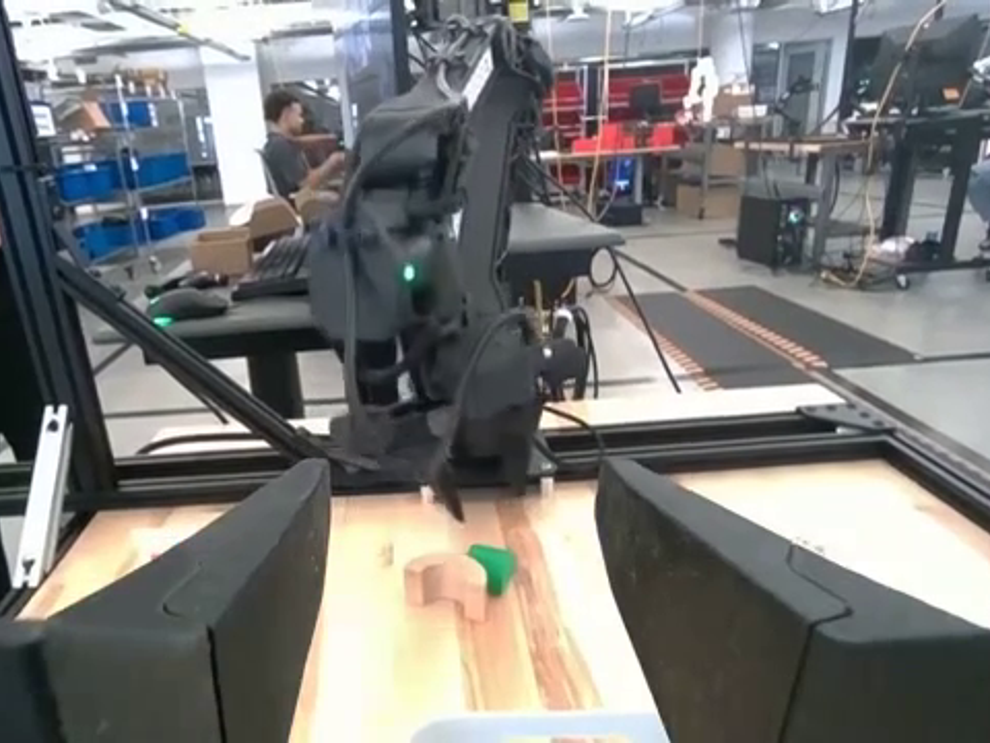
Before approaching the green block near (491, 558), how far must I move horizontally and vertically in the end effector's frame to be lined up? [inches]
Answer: Right: 2.1 in and down: 9.4 in.
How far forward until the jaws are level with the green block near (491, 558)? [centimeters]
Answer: 31.0 cm.
